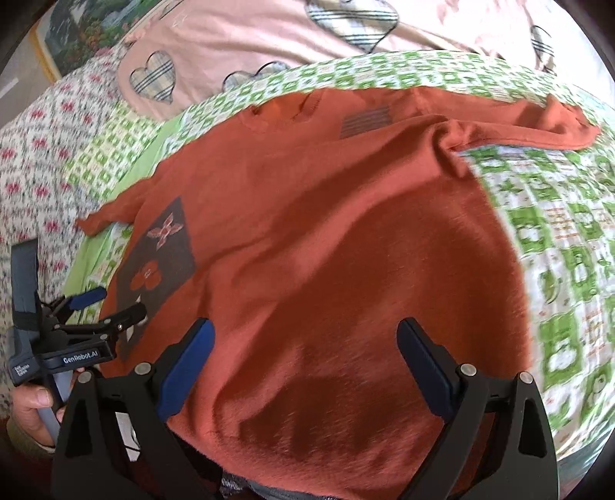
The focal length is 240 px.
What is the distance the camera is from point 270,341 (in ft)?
0.548

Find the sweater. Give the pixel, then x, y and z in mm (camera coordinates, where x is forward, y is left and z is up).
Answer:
[327, 250], at (185, -17, 3)

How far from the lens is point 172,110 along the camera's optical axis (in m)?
0.583

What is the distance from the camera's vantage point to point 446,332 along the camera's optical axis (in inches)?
4.44

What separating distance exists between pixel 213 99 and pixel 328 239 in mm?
554

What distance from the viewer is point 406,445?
3.58 inches

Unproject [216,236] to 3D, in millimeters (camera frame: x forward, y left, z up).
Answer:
(246, 97, 19)

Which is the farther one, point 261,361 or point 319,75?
point 319,75

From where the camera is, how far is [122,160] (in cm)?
53.8

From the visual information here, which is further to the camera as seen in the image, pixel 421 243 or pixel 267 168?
pixel 267 168

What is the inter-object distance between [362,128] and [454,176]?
0.140 m

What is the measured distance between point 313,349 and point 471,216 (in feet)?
0.471

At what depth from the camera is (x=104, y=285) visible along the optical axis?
30.0cm

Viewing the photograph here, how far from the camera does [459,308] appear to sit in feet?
0.376

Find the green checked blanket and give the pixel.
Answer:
(557,250)

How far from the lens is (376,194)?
181 millimetres

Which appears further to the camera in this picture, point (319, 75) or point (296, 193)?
point (319, 75)

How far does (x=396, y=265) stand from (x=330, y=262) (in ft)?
0.169

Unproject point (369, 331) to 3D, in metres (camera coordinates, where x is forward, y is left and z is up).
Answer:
(0.135, -0.039, -0.047)
